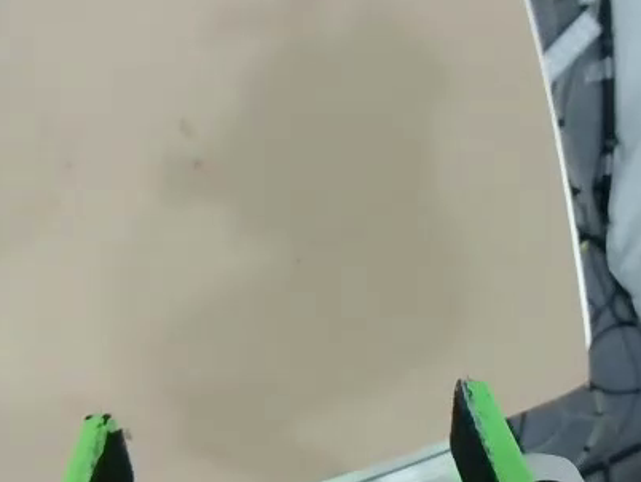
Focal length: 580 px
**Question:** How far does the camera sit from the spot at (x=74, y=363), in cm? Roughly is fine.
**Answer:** 41

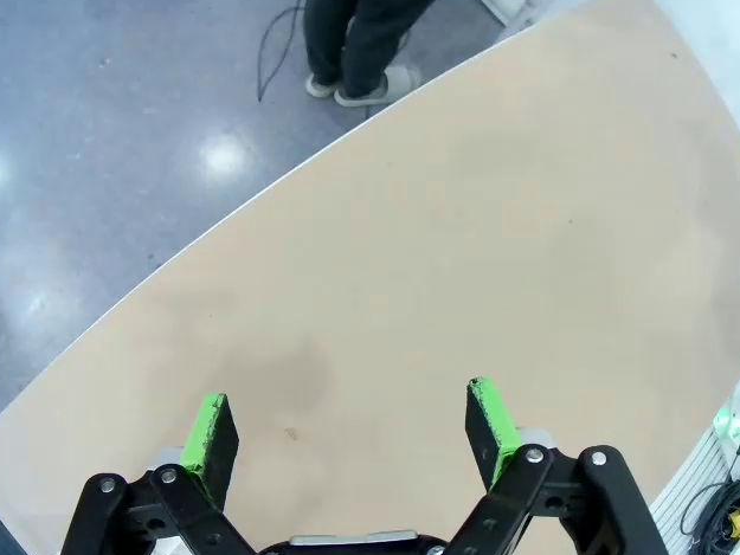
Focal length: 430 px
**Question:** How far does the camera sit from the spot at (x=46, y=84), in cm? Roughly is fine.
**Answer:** 116

